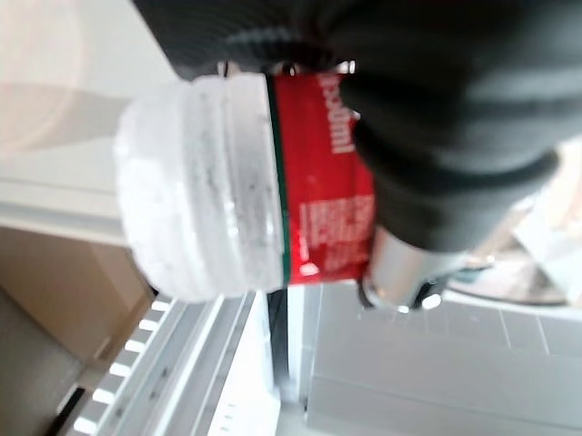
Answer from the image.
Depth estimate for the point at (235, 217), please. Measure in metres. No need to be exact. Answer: about 0.07 metres
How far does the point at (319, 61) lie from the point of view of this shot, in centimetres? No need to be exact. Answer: about 8 centimetres
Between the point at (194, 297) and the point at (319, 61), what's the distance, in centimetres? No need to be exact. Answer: about 8 centimetres
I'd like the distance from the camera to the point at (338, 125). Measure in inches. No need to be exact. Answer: about 3 inches
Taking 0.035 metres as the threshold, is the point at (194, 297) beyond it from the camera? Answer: yes
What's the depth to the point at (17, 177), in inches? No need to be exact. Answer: about 16 inches
